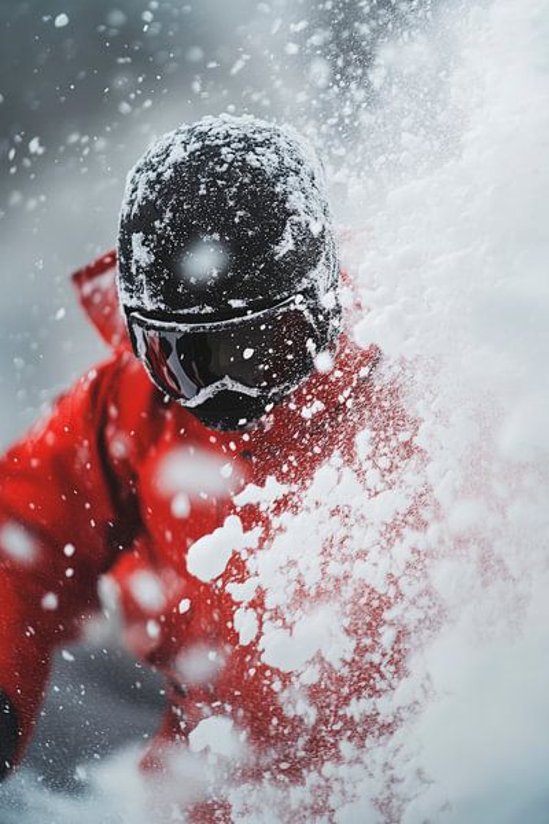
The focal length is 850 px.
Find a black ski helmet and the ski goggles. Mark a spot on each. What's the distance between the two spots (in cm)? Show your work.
Black ski helmet: pixel (225, 257), depth: about 73.0 cm
Ski goggles: pixel (228, 352), depth: about 77.9 cm
Gap across the image: about 7.8 cm
Depth gap = 77.9 - 73.0 = 4.9 cm
Total distance = sqrt(gap across the image^2 + depth gap^2) = sqrt(7.8^2 + 4.9^2) = 9.2 cm
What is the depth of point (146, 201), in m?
0.747
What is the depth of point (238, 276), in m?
0.740
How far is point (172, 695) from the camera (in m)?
1.093
